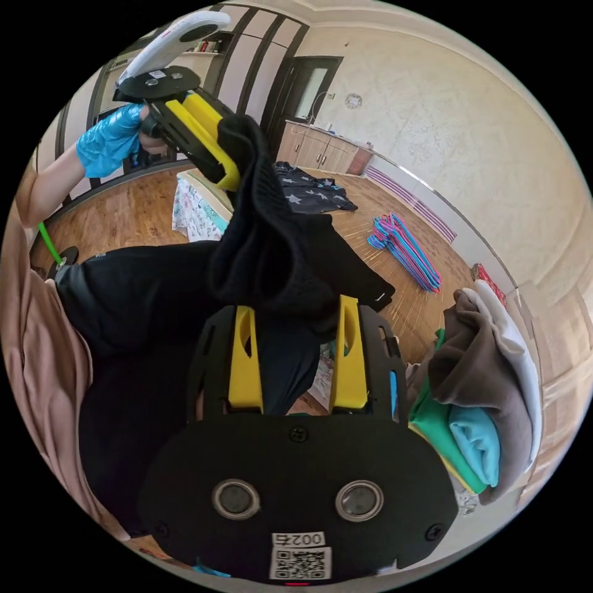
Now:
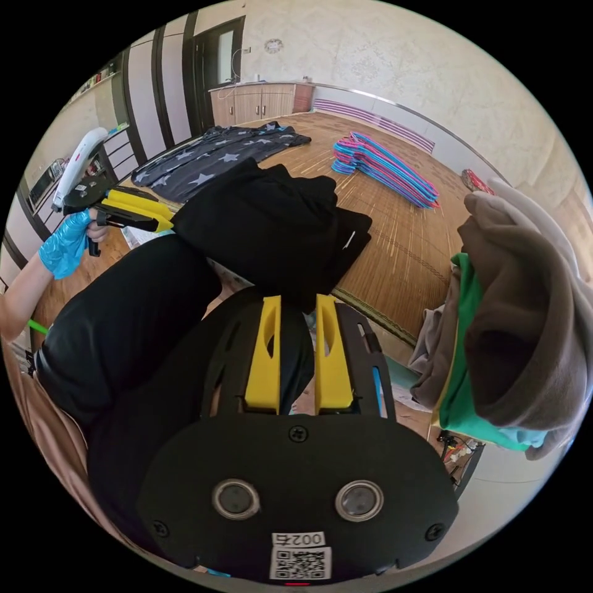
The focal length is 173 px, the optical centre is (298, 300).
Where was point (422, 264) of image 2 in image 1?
[413, 332]
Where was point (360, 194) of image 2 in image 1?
[382, 268]
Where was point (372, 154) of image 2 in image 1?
[399, 237]
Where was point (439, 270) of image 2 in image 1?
[425, 340]
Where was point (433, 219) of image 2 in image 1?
[432, 302]
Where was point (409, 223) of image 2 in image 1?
[412, 300]
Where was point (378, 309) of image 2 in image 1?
hidden
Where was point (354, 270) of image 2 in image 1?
hidden
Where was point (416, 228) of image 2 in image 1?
[416, 305]
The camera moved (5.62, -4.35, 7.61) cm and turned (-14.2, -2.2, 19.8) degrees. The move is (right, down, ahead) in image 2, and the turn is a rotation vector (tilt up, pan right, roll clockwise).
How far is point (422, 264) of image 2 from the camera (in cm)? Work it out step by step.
Same point in image 1: (413, 332)
Lens distortion: too large to triangulate
Depth ≈ 26.5 cm
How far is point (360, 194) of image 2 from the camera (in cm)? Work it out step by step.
Same point in image 1: (382, 268)
Lens distortion: too large to triangulate
Depth ≈ 32.8 cm
